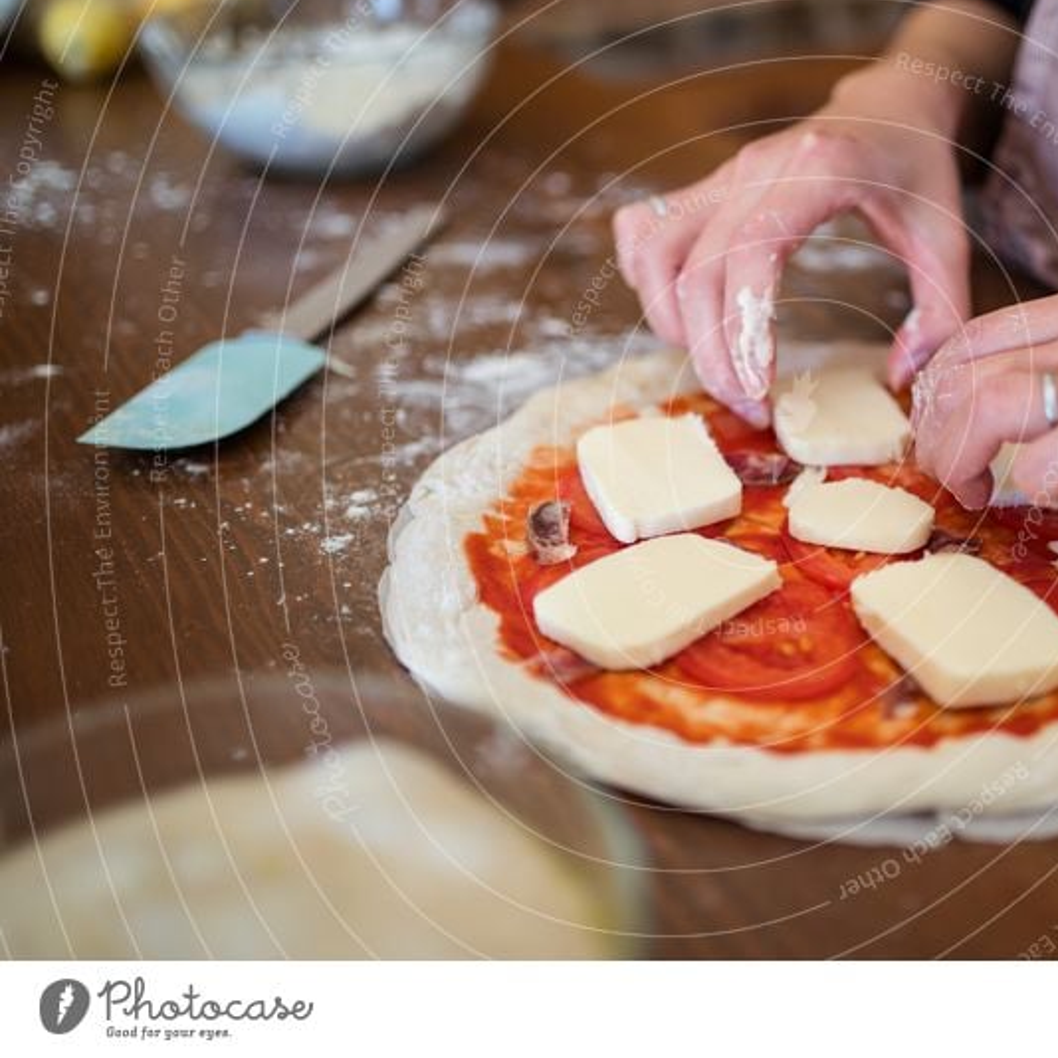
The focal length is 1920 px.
<question>What distance is the sliced tomato at pixel column 781, row 646 from the camera at, in inches? Use a full sentence.</question>
<answer>Judging by eye, the sliced tomato at pixel column 781, row 646 is 23.8 inches from the camera.</answer>
<question>Is the mozzarella slice at pixel column 652, row 599 more distant from the camera than 10 inches? (yes/no)</question>
<answer>Yes.</answer>
<question>In terms of distance to the camera, which is greater: point column 300, row 765 or point column 474, row 205? Use a full sentence.</question>
<answer>Of point column 300, row 765 and point column 474, row 205, the one sitting further away is point column 474, row 205.</answer>
<question>Estimate the distance that separates the raw pizza dough at pixel column 833, row 783 and the sliced tomato at pixel column 781, row 646. Use inches. Use a full sentence.</question>
<answer>The segment joining the raw pizza dough at pixel column 833, row 783 and the sliced tomato at pixel column 781, row 646 has a length of 2.5 inches.</answer>
<question>how far away is the raw pizza dough at pixel column 833, row 783 from the camera in this shot
Use inches. Use a full sentence.</question>
<answer>From where the picture was taken, the raw pizza dough at pixel column 833, row 783 is about 21.8 inches away.</answer>
<question>Could you estimate how far point column 1039, row 343 is from the camera, in inches? Use a full sentence.</question>
<answer>The camera is separated from point column 1039, row 343 by 25.0 inches.</answer>
<question>Please determine how far apart the mozzarella slice at pixel column 652, row 599 and point column 547, row 757 are. Use inches. Use a full sentence.</question>
<answer>Taking depth into account, the mozzarella slice at pixel column 652, row 599 and point column 547, row 757 are 2.4 inches apart.</answer>
<question>How far is point column 547, row 757 from me, looking through this camera, in inches? Use a full sentence.</question>
<answer>In camera coordinates, point column 547, row 757 has a depth of 22.5 inches.</answer>
